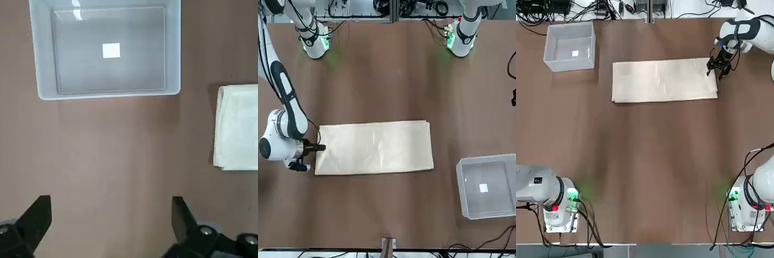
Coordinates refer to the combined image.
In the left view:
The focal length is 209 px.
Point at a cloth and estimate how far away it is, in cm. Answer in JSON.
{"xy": [257, 126], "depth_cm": 56.9}
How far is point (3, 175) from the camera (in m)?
0.606
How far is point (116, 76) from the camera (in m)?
0.564
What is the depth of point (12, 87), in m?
0.567
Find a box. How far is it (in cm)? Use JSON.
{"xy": [106, 95], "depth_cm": 47.5}
